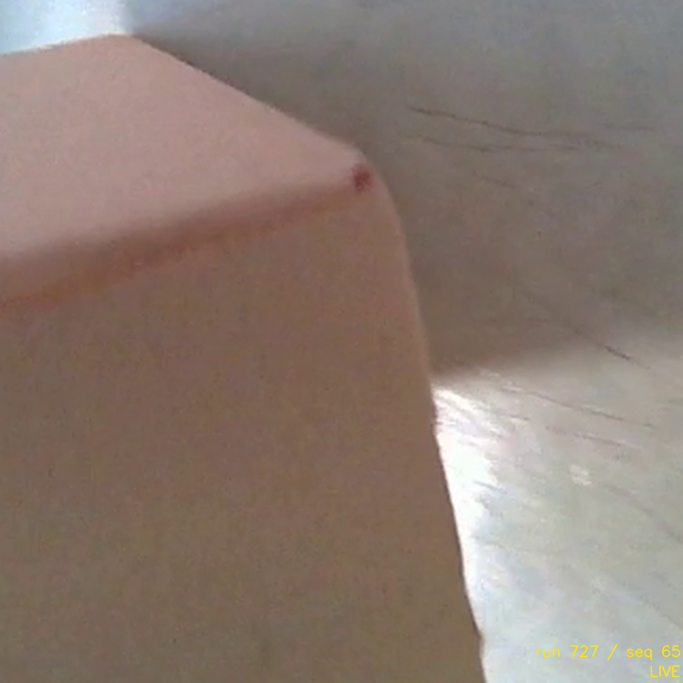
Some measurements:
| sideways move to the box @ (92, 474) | 2.3cm left. |
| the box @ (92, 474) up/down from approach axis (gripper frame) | 2.5cm up. |
